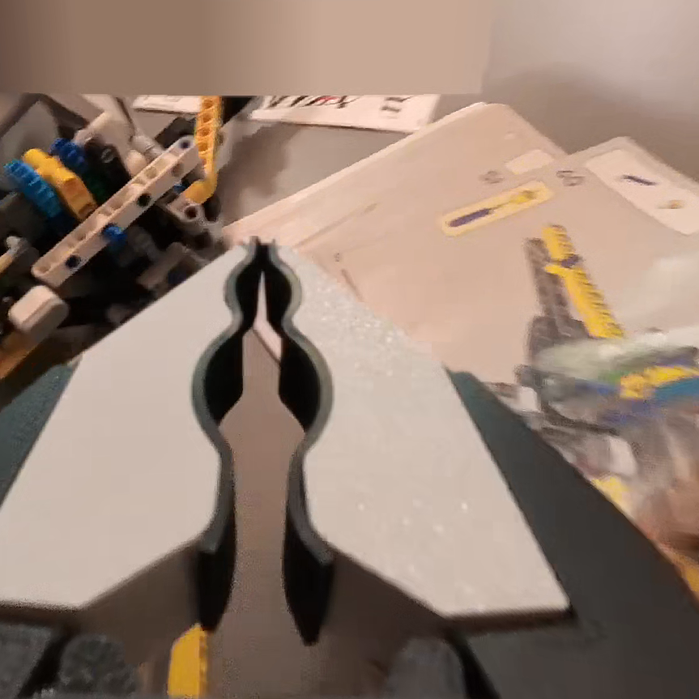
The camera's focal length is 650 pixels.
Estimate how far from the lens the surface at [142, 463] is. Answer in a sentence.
Along the camera's viewing axis, the surface at [142, 463] is 3.1 inches out.
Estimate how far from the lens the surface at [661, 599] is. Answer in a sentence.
Along the camera's viewing axis, the surface at [661, 599] is 2.8 inches out.
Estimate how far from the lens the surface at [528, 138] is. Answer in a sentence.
Along the camera's viewing axis, the surface at [528, 138] is 10.4 inches out.
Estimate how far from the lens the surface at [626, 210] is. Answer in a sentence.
Along the camera's viewing axis, the surface at [626, 210] is 9.3 inches out.
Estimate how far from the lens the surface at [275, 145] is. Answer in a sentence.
Along the camera's viewing axis, the surface at [275, 145] is 11.0 inches out.
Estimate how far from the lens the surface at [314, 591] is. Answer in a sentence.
Along the camera's viewing axis, the surface at [314, 591] is 3.0 inches out.
